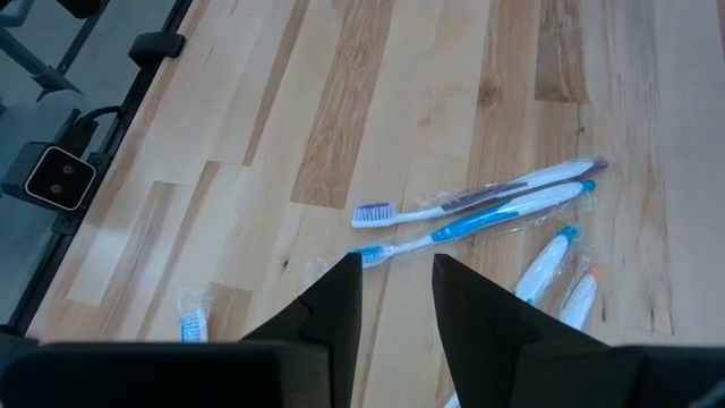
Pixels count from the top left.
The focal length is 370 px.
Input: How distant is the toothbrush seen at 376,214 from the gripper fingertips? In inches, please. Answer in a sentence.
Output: Right now, the toothbrush seen at 376,214 is 6.0 inches from the gripper tips.
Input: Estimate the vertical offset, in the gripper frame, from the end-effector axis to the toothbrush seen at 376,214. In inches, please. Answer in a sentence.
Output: In the gripper's own frame, the vertical correction needed to align with the toothbrush seen at 376,214 is 1.7 inches down.
